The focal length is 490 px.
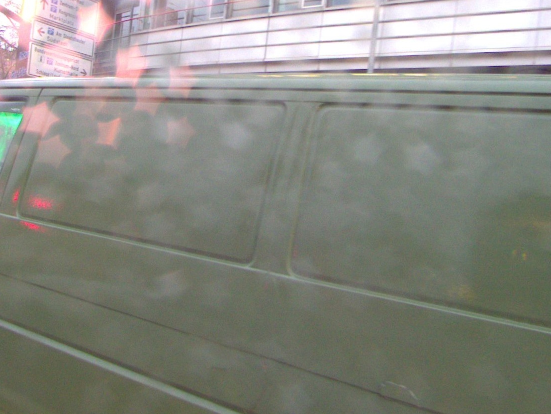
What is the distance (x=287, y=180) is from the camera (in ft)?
4.59

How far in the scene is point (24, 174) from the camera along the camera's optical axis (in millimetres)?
1966

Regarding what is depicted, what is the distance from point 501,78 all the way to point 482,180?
378 mm

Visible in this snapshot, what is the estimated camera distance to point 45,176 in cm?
196

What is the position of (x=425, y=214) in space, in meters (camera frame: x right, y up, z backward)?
(0.40, -0.02, -1.39)

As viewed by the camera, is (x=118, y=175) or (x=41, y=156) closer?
(x=118, y=175)

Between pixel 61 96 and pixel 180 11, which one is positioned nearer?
pixel 180 11

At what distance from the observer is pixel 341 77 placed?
5.21 feet

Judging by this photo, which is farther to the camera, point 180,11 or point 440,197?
point 180,11

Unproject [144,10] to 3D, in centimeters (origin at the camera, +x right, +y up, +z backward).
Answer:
(-48, 70, -175)

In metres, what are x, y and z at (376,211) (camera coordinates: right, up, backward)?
(0.24, -0.01, -1.25)

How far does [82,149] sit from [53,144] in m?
0.18

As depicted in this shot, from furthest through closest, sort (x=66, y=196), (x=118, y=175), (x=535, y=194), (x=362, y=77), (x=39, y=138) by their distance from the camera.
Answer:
(x=39, y=138) > (x=66, y=196) > (x=118, y=175) > (x=362, y=77) > (x=535, y=194)

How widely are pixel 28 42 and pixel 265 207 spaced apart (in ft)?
49.9

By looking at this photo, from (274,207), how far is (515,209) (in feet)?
2.16

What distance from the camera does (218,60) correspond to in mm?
1753

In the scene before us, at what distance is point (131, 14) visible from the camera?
6.08 feet

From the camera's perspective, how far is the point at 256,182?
1424 mm

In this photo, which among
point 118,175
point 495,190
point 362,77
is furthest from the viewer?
point 118,175

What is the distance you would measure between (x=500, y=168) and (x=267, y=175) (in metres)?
0.59

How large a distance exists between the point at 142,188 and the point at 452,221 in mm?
935

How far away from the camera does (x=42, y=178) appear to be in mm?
1962

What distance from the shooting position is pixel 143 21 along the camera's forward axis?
1.83m
